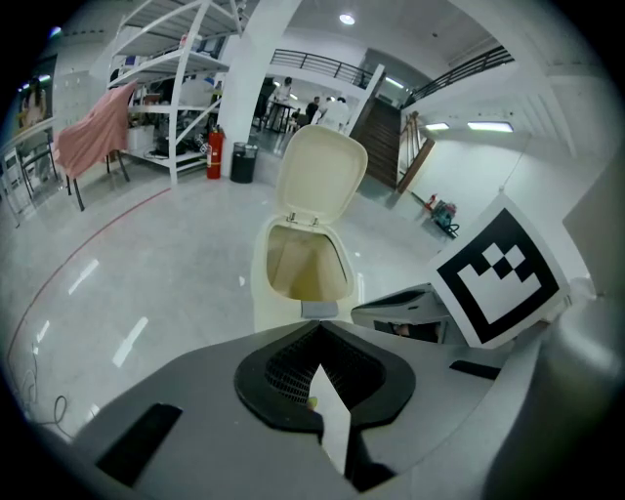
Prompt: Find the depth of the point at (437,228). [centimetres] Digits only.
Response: 190.3

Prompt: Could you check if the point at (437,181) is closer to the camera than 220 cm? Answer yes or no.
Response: no

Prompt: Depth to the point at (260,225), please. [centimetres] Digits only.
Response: 90.6

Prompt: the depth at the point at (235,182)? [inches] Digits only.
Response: 46.6

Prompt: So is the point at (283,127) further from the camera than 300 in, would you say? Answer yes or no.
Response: no

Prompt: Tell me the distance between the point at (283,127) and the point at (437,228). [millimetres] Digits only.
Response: 4178

